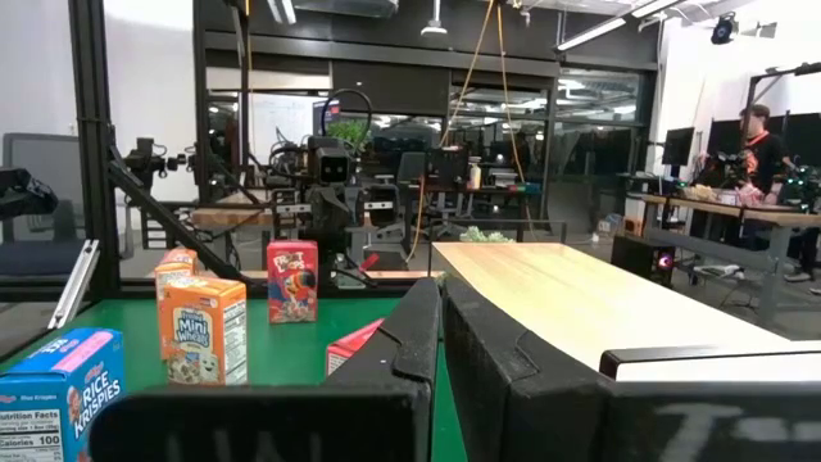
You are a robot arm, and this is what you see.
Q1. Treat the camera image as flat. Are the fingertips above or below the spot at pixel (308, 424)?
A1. above

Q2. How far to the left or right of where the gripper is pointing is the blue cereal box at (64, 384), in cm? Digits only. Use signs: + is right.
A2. -22.8

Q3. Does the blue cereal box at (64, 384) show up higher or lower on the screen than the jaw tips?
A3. lower

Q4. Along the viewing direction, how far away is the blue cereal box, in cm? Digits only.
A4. 26.1

